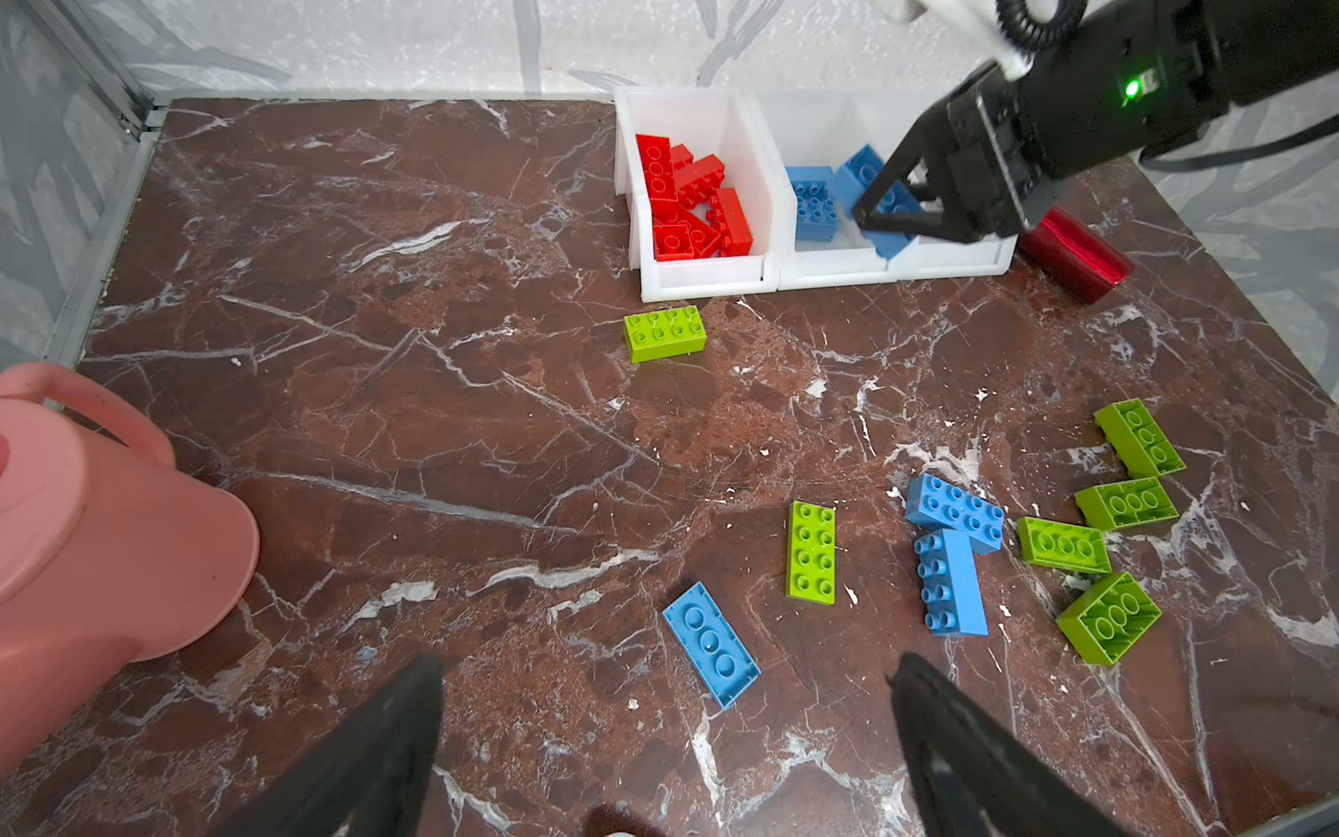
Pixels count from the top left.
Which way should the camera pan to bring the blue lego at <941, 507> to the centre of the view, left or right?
right
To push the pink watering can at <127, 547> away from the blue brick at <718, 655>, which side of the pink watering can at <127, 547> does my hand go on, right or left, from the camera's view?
right
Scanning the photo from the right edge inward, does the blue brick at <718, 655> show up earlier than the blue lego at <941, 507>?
no
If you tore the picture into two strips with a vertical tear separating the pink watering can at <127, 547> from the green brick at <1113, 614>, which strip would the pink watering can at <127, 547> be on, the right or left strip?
left
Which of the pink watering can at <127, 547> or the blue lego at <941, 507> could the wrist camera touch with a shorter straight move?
the pink watering can
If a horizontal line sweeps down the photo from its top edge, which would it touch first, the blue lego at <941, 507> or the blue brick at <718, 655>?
the blue lego
